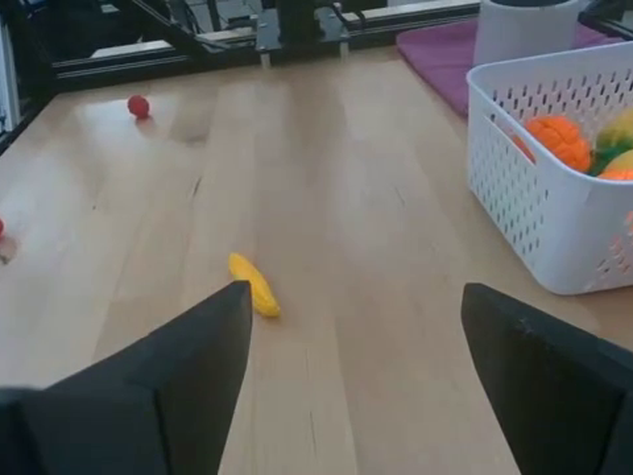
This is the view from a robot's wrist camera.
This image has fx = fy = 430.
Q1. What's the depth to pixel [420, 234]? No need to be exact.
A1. around 301 millimetres

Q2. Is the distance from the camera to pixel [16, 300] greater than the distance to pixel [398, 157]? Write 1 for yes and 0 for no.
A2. 0

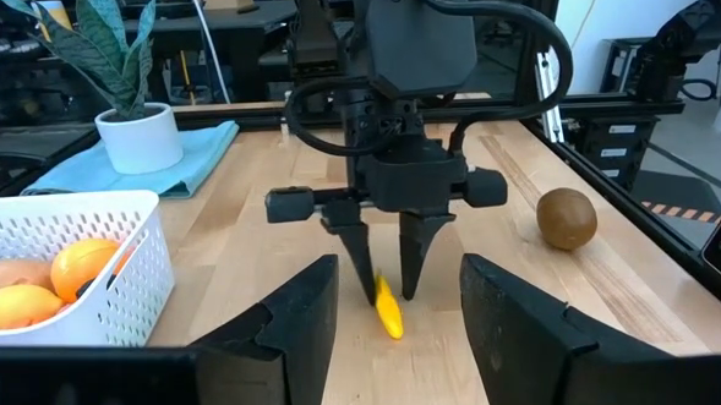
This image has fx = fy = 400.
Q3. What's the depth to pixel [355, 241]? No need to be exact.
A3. around 300 millimetres

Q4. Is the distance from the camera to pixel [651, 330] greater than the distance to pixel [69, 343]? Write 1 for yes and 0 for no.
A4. 1

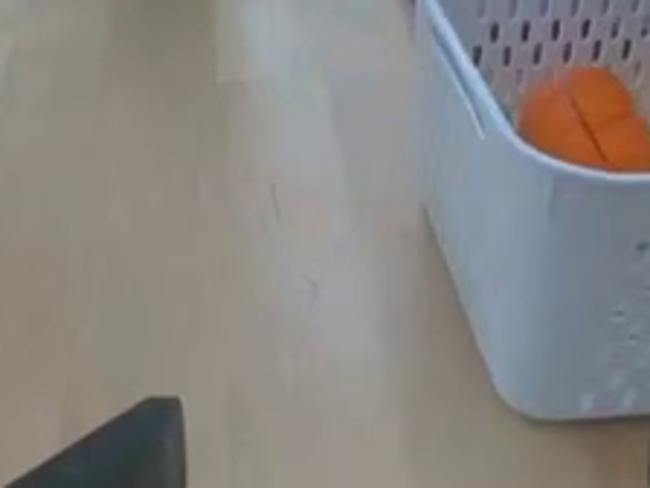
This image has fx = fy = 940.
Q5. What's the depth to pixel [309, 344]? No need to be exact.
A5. around 291 millimetres

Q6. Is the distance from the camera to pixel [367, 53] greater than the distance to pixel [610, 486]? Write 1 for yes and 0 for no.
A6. 1

